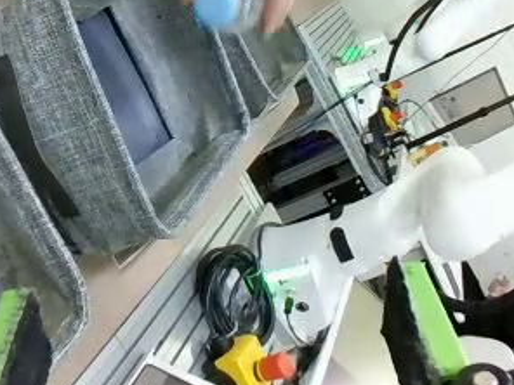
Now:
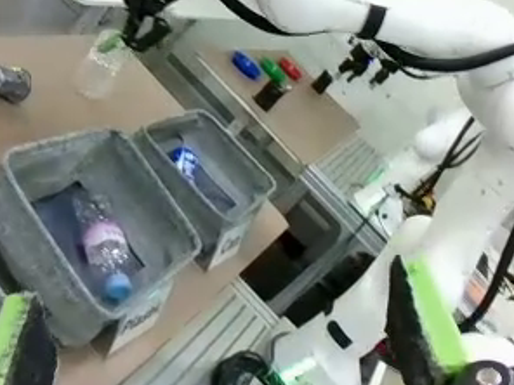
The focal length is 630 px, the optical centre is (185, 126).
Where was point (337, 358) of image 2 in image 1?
[332, 272]
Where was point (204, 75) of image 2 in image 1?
out of view
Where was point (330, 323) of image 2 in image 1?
[335, 230]
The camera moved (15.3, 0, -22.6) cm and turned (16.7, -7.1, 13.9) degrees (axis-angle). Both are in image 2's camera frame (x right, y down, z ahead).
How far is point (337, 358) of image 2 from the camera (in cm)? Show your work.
In image 1: (332, 272)
Lens distortion: too large to triangulate
Depth by eye ≈ 105.2 cm
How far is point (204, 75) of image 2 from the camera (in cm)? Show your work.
In image 1: out of view, so can't triangulate
Depth by eye ≈ 216.1 cm
